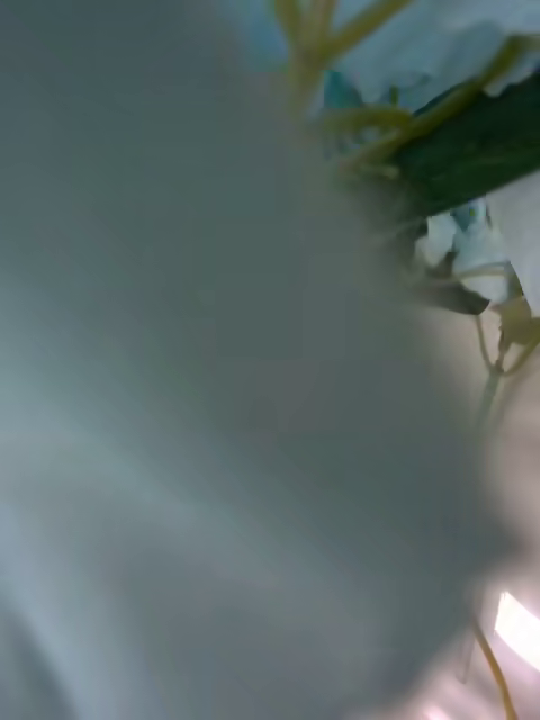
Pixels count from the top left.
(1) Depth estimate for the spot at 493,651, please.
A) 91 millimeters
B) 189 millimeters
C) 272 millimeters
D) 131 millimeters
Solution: B
